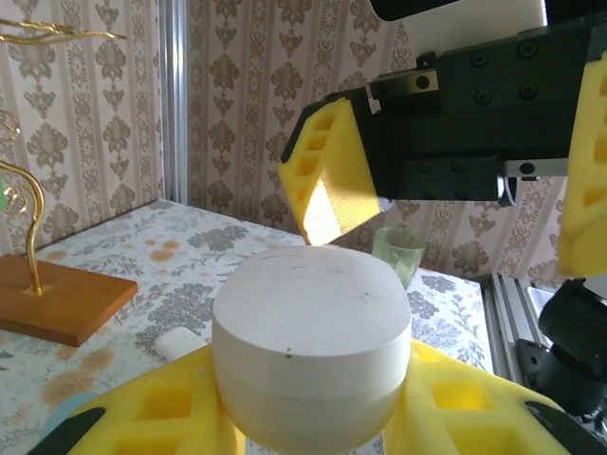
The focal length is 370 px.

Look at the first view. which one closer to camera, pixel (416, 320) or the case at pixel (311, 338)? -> case at pixel (311, 338)
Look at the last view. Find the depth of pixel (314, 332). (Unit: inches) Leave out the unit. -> 2.4
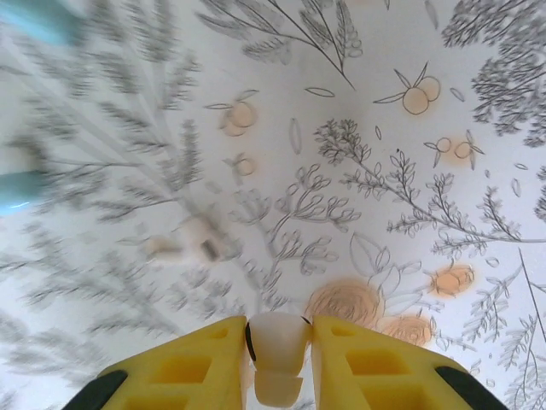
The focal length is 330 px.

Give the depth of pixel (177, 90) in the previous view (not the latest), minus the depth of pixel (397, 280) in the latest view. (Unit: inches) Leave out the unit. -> 24.7
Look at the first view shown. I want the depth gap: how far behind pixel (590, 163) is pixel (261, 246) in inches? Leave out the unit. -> 24.3
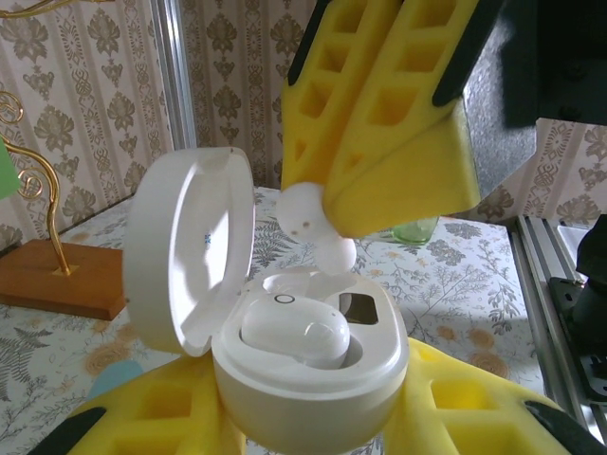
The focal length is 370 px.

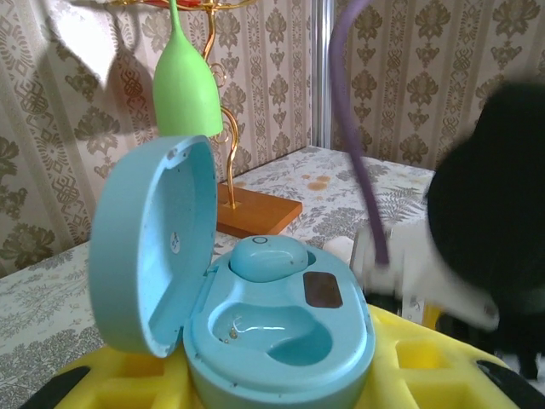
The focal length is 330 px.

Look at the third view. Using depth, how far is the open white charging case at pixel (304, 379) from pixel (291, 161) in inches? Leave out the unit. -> 2.3
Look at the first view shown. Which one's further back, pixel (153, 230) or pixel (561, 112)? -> pixel (153, 230)
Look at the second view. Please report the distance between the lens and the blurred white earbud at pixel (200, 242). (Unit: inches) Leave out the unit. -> 5.8
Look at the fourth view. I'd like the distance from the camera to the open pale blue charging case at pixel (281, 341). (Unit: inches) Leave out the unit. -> 2.6
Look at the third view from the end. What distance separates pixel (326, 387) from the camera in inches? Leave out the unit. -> 2.5
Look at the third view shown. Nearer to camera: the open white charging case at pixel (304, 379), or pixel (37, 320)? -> open white charging case at pixel (304, 379)
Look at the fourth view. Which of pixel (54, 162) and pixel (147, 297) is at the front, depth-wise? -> pixel (147, 297)
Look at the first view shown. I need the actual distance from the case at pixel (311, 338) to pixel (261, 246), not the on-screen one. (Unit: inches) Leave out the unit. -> 25.7
